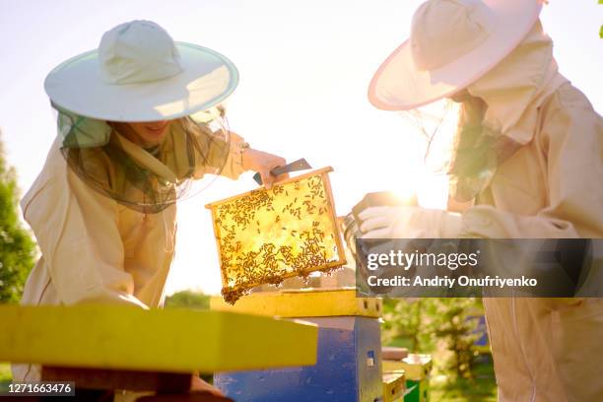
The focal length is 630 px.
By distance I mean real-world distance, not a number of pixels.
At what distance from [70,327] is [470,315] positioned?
9.79m

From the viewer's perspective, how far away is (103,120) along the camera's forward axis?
2203 millimetres

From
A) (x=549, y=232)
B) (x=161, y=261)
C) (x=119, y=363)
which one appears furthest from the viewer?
(x=161, y=261)

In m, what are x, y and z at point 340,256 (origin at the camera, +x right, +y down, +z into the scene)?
(0.18, 0.25, 2.90)

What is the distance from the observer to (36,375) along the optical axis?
2.13 meters

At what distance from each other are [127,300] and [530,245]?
4.26 feet

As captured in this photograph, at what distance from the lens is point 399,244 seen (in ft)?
7.30

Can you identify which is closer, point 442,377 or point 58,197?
point 58,197

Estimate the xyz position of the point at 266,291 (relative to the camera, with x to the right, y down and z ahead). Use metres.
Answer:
(-0.18, 0.46, 3.26)

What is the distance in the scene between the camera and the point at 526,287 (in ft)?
7.32

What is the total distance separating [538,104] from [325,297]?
1335mm

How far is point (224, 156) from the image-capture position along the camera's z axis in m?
2.72

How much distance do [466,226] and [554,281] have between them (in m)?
0.38

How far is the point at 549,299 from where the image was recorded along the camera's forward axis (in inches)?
90.5

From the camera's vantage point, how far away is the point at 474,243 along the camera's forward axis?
2145mm

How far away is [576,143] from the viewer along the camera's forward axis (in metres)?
2.15

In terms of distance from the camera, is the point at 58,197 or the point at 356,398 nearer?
the point at 58,197

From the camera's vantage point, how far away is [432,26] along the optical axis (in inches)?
95.0

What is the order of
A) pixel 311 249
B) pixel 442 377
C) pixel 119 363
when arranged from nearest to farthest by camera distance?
pixel 119 363, pixel 311 249, pixel 442 377

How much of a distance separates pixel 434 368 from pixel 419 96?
32.5 ft

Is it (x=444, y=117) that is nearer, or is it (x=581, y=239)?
(x=581, y=239)

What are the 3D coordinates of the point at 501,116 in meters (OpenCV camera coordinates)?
(0.72, -0.30, 2.28)

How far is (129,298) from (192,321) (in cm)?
68
